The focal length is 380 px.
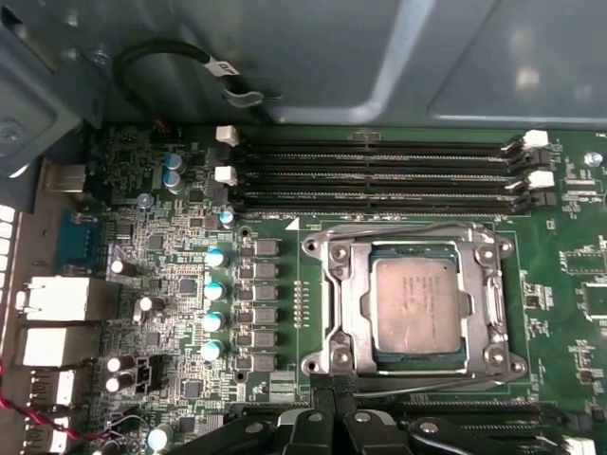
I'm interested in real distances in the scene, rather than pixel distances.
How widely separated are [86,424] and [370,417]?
12.8cm

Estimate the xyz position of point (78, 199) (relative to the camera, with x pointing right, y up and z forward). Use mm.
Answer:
(-104, 15, 171)

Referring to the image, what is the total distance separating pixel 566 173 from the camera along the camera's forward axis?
0.192 metres

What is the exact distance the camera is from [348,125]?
0.195m

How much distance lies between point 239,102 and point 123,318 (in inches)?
4.46

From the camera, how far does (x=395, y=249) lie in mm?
179

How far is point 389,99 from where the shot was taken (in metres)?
0.173

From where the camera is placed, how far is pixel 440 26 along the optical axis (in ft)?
0.421

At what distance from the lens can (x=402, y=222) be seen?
0.183 metres

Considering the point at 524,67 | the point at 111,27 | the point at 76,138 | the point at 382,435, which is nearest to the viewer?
the point at 382,435

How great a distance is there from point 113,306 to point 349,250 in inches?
4.36

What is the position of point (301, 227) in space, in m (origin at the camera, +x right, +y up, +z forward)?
(-0.001, 0.002, 0.183)

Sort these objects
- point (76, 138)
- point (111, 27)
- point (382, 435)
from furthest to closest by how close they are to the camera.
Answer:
1. point (76, 138)
2. point (111, 27)
3. point (382, 435)

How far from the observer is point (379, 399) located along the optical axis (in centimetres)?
16.6

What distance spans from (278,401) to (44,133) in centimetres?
14.1

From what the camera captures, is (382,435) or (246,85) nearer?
(382,435)

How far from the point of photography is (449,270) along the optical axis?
0.566 feet

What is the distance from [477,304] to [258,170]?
12.1 centimetres

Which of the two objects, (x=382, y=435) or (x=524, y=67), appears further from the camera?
(x=524, y=67)

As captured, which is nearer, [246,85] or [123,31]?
[123,31]

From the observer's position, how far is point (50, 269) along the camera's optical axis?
0.527ft

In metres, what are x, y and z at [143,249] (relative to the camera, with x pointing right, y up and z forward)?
(-0.077, -0.008, 0.179)

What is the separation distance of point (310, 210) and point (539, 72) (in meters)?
0.113
